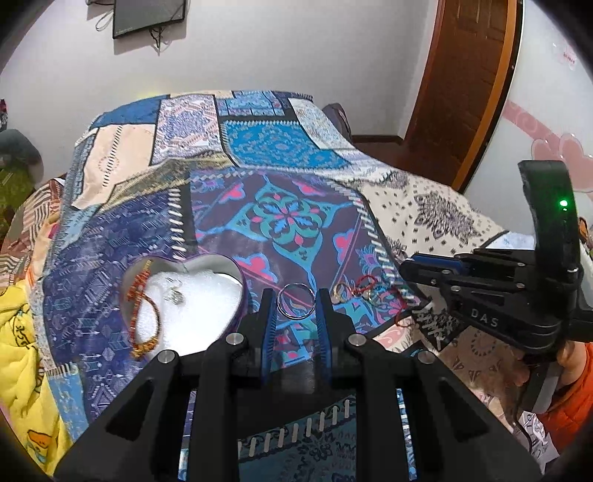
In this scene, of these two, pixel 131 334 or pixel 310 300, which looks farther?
pixel 310 300

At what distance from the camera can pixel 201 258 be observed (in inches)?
6.55

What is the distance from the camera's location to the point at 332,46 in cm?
109.5

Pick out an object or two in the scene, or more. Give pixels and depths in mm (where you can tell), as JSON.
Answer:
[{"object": "wooden door", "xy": [467, 85]}, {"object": "dark screen", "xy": [148, 16]}, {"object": "bed", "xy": [278, 178], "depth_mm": 282}]

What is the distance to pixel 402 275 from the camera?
18.0 cm

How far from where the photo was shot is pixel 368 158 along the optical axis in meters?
0.517

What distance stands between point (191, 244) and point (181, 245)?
0.42 inches

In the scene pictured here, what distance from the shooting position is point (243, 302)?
0.148 meters

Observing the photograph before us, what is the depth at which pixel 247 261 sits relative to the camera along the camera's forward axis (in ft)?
0.650

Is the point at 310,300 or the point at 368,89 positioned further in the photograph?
the point at 368,89

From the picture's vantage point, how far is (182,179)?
0.251 meters

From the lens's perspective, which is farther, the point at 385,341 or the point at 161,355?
the point at 385,341

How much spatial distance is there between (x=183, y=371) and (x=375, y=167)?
427 mm

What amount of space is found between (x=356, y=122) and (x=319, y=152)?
146.3 centimetres

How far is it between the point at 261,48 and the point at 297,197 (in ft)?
4.256

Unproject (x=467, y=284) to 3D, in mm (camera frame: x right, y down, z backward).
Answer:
(114, 30, -119)

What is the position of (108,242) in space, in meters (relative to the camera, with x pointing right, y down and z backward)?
(-0.195, 0.004, -0.175)

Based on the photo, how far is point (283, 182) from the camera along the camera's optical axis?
0.276 m
